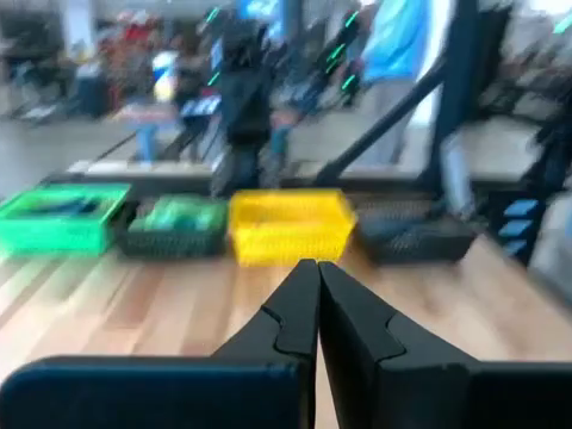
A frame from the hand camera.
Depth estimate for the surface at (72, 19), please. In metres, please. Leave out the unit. 4.34
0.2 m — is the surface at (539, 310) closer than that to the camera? No
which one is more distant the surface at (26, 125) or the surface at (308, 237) surface at (26, 125)
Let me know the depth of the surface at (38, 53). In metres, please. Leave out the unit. 4.47
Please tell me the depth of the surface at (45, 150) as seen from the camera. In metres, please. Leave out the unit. 3.97
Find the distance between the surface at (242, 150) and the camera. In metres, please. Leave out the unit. 0.70
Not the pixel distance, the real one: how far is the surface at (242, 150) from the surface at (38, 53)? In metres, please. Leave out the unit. 5.04
